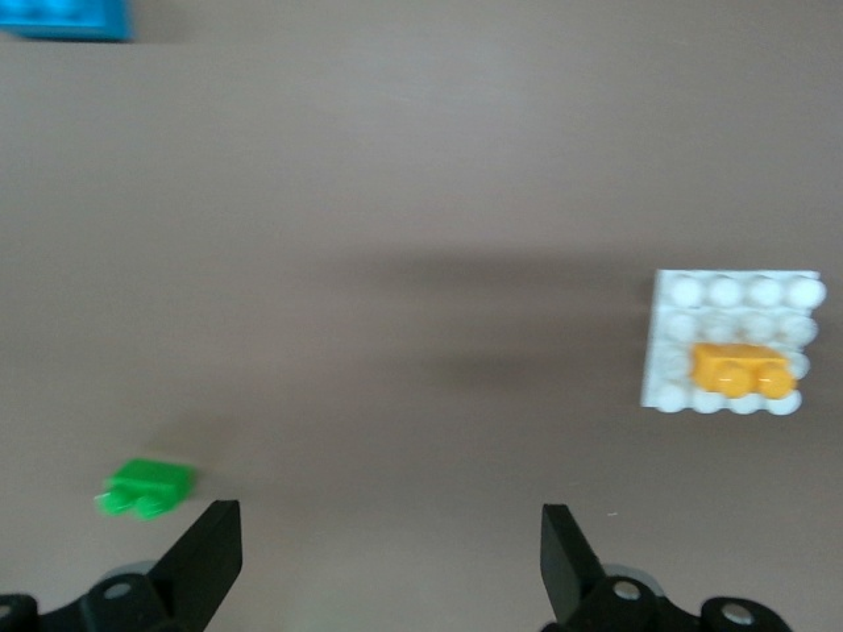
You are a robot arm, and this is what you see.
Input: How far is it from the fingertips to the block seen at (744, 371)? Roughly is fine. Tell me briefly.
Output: About 34 cm.
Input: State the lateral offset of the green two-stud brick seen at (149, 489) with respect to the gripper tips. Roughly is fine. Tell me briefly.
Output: Maybe 25 cm to the left.
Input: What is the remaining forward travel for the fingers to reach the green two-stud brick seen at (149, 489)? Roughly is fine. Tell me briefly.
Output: Looks like 31 cm.
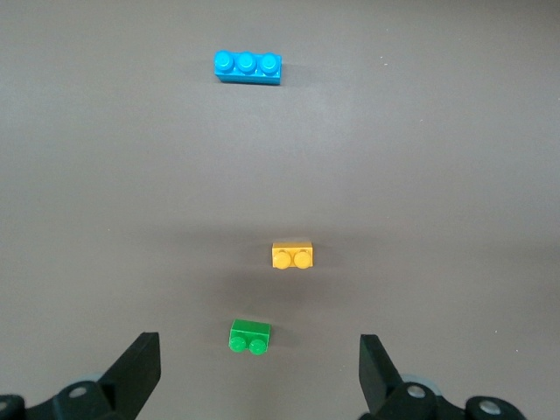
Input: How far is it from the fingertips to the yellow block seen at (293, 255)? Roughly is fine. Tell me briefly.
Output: About 36 cm.
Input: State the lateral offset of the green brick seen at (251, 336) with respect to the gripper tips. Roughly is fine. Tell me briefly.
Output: Maybe 4 cm to the left.
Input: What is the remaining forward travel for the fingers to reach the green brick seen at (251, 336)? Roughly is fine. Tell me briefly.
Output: Looks like 35 cm.
